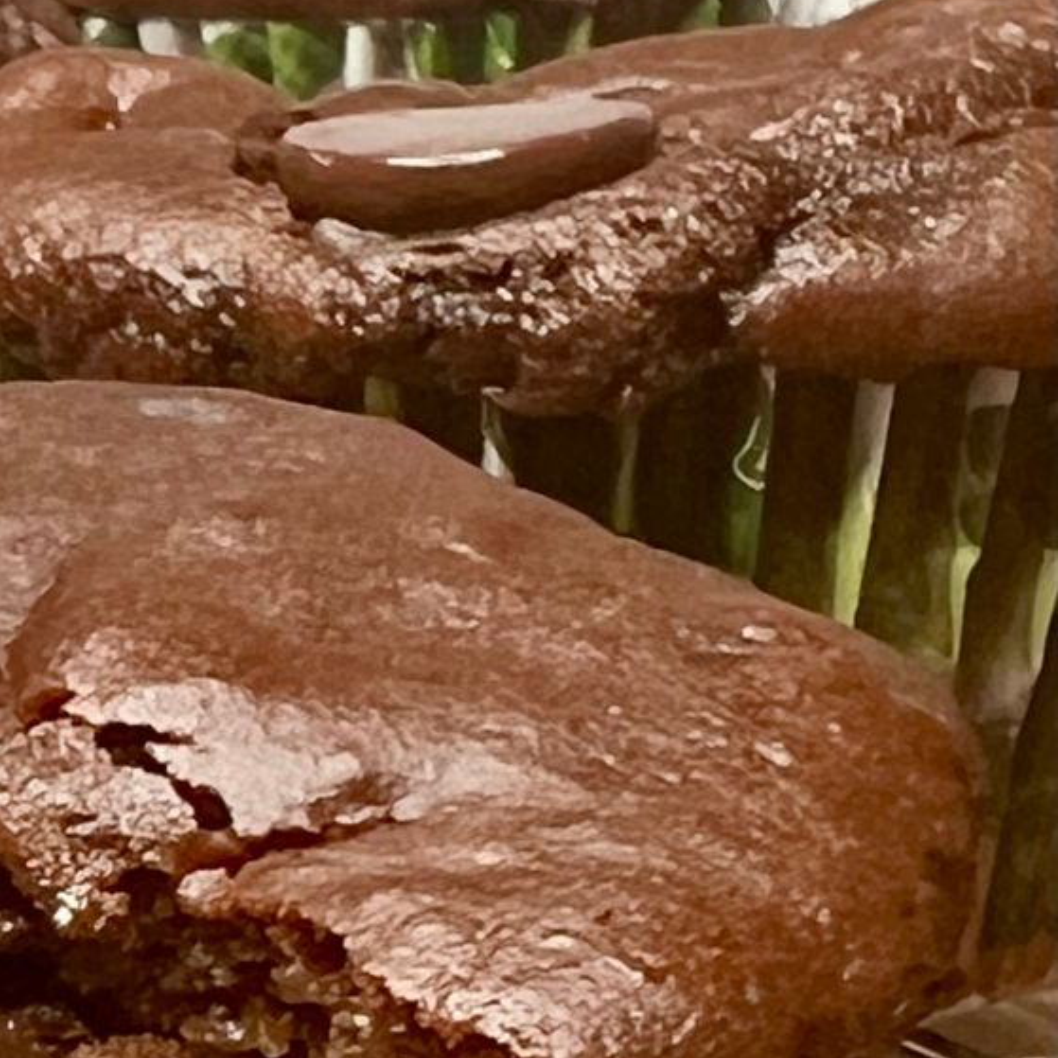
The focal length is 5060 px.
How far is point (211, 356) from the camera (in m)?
0.239
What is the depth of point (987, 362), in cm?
23.6
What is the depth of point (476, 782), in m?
0.186
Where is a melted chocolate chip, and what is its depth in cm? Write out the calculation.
Pixel: (455, 158)
Opposite edges: (277, 176), (653, 141)
Size in pixels = √((653 − 277)² + (176 − 141)²) = 378 px
Physical size ≈ 1.8 cm
Distance = focal length × physical size ÷ size in pixels = 5060 × 1.8 ÷ 378 = 24.1 cm
